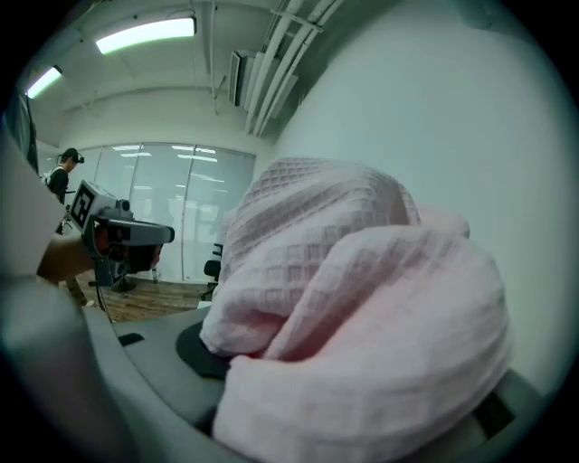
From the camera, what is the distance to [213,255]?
2162mm

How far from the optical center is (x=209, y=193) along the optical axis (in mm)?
2030

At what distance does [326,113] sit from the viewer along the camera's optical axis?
775 millimetres

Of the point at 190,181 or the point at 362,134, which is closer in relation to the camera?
the point at 362,134

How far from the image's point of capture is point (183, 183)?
72.63 inches

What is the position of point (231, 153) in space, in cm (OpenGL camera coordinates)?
(-102.8, 132.9, -206.1)

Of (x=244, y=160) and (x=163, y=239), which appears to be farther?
(x=244, y=160)

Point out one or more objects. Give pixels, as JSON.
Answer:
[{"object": "glass partition", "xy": [185, 212]}]

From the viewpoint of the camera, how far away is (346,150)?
60.3 cm

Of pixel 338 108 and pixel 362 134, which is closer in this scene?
pixel 362 134

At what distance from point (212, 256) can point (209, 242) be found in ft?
0.795

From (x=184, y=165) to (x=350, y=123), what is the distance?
8.129 feet

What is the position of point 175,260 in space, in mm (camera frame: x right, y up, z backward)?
(-1978, -525, -1918)

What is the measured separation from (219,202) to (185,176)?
2.386 ft

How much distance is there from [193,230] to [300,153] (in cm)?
204.1

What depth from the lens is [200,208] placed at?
6.570 feet

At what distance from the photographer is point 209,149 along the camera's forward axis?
1.920m

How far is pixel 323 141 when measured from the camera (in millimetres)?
800
